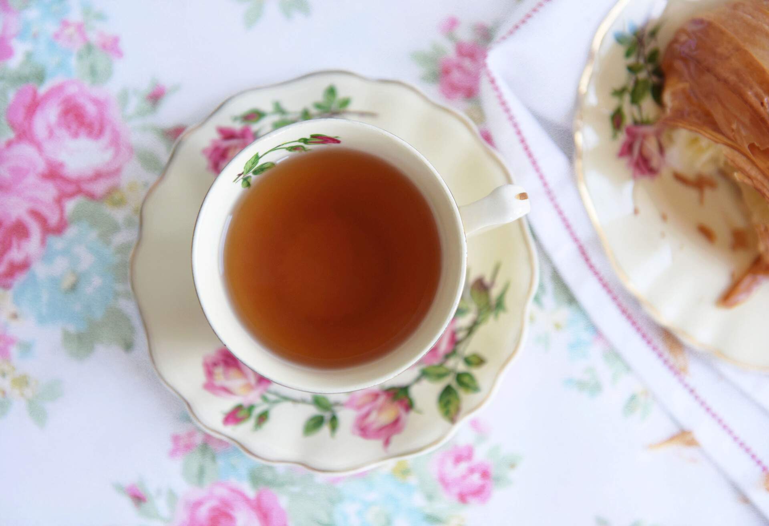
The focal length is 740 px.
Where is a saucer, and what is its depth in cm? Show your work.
Location: (350, 413)
Edge pixels: (174, 146), (467, 417)
Size in the image = sqrt((467 - 174)^2 + (417 - 146)^2) = 399 px
Real size ≈ 14.1 cm
Distance from the camera = focal length * real size / size in the image = 740 * 14.1 / 399 = 26.2 cm
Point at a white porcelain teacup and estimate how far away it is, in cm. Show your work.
Location: (448, 236)
Edge pixels: (199, 296), (527, 197)
Size in the image = sqrt((527 - 199)^2 + (296 - 197)^2) = 343 px
Real size ≈ 10.9 cm
Distance from the camera = focal length * real size / size in the image = 740 * 10.9 / 343 = 23.5 cm
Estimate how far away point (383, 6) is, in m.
0.283
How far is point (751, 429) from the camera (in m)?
0.288
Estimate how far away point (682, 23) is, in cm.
27.9
